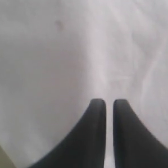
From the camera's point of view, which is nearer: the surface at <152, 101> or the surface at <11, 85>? The surface at <11, 85>
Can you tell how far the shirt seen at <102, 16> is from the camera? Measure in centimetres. 16.1 centimeters
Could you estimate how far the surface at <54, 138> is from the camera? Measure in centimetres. 17.4 centimeters
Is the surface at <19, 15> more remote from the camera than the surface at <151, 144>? Yep
